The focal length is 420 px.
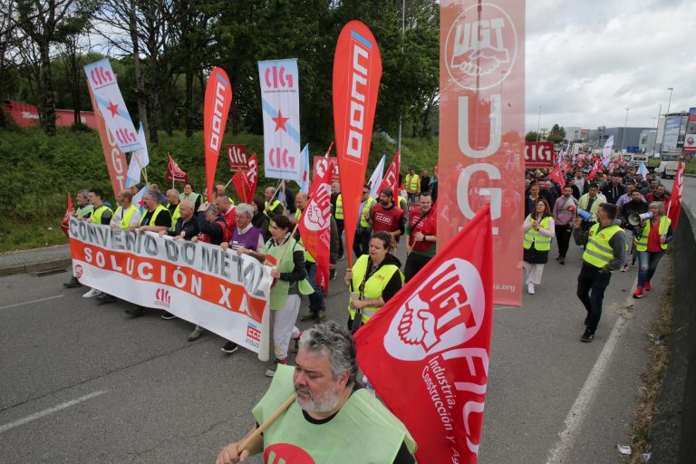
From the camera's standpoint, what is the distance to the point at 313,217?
575 cm

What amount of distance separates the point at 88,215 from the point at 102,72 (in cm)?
289

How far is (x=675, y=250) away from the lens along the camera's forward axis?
35.3ft

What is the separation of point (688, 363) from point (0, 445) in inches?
244

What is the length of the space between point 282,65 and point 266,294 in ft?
11.7

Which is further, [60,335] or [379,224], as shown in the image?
[379,224]

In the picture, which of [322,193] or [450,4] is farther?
[322,193]

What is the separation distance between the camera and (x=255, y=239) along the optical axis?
5266 mm

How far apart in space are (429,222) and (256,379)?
3.03 m

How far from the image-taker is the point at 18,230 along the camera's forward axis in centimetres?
1151

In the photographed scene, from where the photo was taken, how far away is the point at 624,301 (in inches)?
293

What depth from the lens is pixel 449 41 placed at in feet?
9.19

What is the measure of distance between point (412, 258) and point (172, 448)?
3.77 m

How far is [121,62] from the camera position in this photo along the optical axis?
18.8m

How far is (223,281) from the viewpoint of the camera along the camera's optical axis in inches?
213

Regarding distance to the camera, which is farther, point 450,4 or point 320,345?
point 450,4

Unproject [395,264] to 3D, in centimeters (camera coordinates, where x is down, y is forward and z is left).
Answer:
(31, 406, -46)

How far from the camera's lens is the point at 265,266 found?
4.73 m

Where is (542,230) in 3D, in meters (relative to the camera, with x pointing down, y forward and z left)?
(-0.03, 7.84, -3.62)

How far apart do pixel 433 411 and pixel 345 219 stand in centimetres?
205

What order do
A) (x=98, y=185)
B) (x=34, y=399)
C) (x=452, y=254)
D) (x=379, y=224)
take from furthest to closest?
(x=98, y=185), (x=379, y=224), (x=34, y=399), (x=452, y=254)

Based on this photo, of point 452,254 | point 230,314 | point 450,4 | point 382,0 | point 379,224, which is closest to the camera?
point 452,254

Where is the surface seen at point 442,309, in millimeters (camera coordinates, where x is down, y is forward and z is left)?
(424, 2303, -519)
